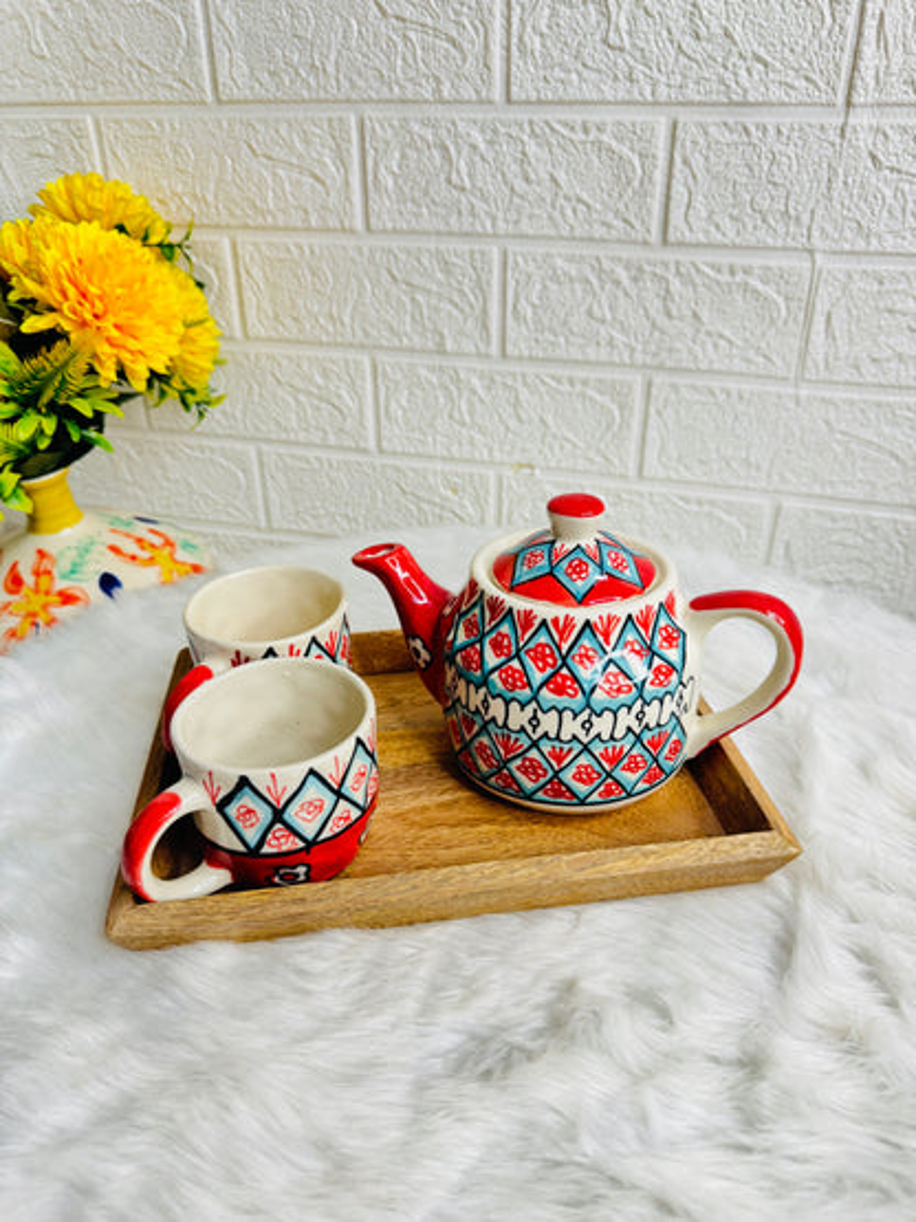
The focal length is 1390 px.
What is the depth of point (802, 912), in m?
0.572
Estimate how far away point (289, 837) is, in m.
0.550
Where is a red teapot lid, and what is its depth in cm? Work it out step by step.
Location: (573, 560)
Edge pixels: (496, 558), (650, 560)
Span in the image = sqrt((650 - 496)^2 + (560 - 558)^2) = 154 px
Real span: about 6.5 cm
Depth = focal length * real span / span in the image = 1390 * 6.5 / 154 = 58.7 cm
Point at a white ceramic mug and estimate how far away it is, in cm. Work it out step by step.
Location: (265, 780)
Edge pixels: (146, 899), (364, 681)
Span in the image = sqrt((364 - 146)^2 + (899 - 681)^2) = 308 px
Real span: about 12.5 cm
Depth = focal length * real span / span in the image = 1390 * 12.5 / 308 = 56.4 cm
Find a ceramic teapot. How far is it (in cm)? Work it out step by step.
Location: (573, 661)
Edge pixels: (353, 560), (780, 696)
Span in the image = sqrt((780 - 353)^2 + (696 - 560)^2) = 448 px
Real span: about 18.9 cm
Depth = focal length * real span / span in the image = 1390 * 18.9 / 448 = 58.6 cm
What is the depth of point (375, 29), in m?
0.787
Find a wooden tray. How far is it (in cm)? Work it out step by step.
Location: (470, 837)
Edge pixels: (120, 877), (780, 817)
Span in the image = sqrt((780 - 120)^2 + (877 - 817)^2) = 663 px
Real span: about 28.5 cm
Depth = focal length * real span / span in the image = 1390 * 28.5 / 663 = 59.8 cm
